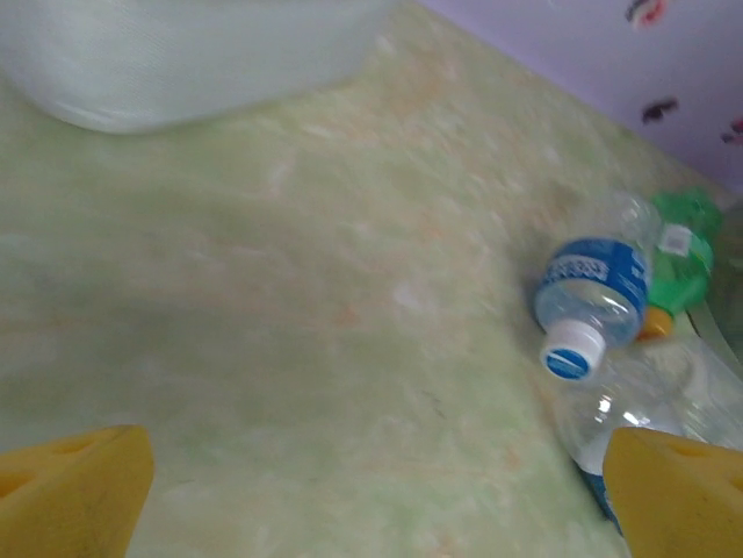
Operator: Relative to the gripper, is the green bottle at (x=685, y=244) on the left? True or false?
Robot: False.
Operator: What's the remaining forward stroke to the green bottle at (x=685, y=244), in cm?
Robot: 25.4 centimeters.
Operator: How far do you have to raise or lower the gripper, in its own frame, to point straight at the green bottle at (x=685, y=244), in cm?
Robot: Down 7.5 centimeters.
